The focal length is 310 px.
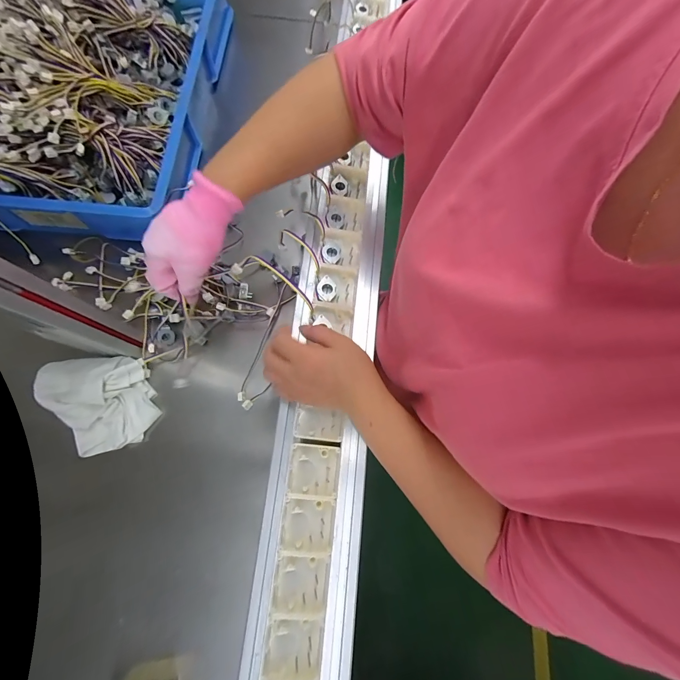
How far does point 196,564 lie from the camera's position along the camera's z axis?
1.795 ft

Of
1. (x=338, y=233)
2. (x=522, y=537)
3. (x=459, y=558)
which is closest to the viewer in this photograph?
(x=522, y=537)

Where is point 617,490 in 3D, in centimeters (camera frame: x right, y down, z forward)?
(13.3, 7.2, 15.0)

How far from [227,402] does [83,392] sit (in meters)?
0.367

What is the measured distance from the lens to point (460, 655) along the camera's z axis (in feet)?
4.162

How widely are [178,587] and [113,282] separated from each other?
0.519 m

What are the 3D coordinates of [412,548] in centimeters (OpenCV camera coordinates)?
(41.7, 120.3, 180.8)

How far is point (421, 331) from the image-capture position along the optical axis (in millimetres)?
264

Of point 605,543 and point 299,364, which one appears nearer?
point 605,543

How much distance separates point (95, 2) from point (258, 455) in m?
0.882

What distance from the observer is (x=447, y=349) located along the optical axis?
230 mm

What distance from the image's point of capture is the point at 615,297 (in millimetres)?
155

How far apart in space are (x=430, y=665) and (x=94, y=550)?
1351mm

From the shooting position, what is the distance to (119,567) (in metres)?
0.525

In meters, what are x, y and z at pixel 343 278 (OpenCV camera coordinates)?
(0.005, -0.077, 0.392)

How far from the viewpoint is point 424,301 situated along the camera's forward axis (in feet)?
0.834

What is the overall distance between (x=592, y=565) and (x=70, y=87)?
0.784m

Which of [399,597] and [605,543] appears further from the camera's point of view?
[399,597]

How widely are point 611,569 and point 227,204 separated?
389 mm

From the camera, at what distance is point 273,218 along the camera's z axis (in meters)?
0.584

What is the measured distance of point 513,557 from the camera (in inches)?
8.79

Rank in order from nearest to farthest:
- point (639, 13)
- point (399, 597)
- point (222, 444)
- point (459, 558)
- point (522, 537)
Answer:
1. point (639, 13)
2. point (522, 537)
3. point (459, 558)
4. point (222, 444)
5. point (399, 597)

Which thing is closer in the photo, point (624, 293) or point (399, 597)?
point (624, 293)
